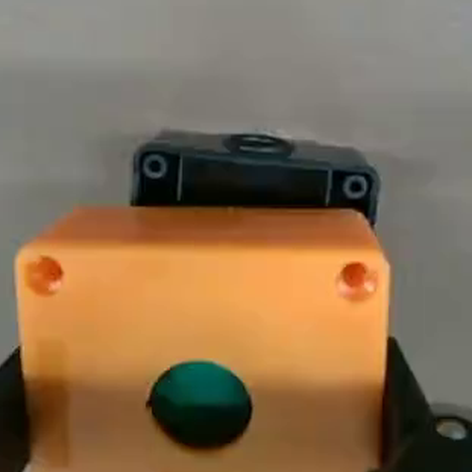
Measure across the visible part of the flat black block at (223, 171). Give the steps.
True size ≈ 6.9 cm
Opposite edges: (132, 164), (379, 184)
Apparent size = √((379 - 132)² + (184 - 164)²) = 248 px
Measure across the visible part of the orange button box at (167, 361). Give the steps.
True size ≈ 7.4 cm
Opposite edges: (22, 361), (384, 361)
Apparent size = 384 - 22 = 362 px
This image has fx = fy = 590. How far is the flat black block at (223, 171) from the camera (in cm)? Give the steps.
Depth = focal length · true size / apparent size = 590 · 6.9 / 248 = 16.4 cm
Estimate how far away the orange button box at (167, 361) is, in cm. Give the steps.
Depth = focal length · true size / apparent size = 590 · 7.4 / 362 = 12.1 cm
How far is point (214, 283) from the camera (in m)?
0.117
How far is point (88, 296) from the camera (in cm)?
11.9
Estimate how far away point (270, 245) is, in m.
0.119
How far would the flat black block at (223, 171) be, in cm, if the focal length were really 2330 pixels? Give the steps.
Depth = focal length · true size / apparent size = 2330 · 6.9 / 248 = 64.8 cm
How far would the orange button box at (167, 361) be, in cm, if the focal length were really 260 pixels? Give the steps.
Depth = focal length · true size / apparent size = 260 · 7.4 / 362 = 5.3 cm
